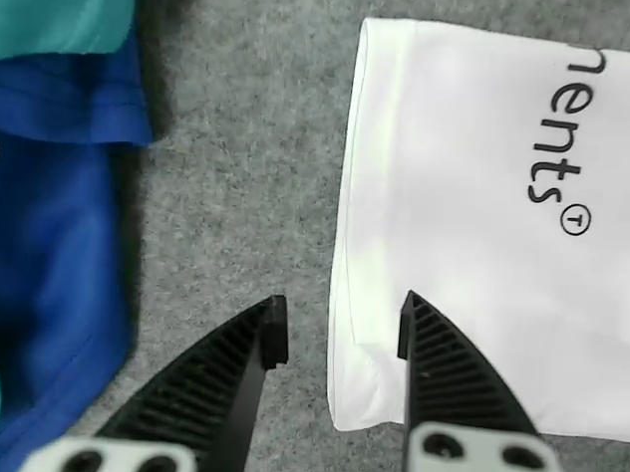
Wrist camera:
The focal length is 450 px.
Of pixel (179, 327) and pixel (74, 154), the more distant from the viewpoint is pixel (179, 327).
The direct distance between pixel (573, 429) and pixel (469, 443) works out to 139 millimeters.
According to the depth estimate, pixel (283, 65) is 150 millimeters from the camera.
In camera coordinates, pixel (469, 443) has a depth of 77 millimeters.
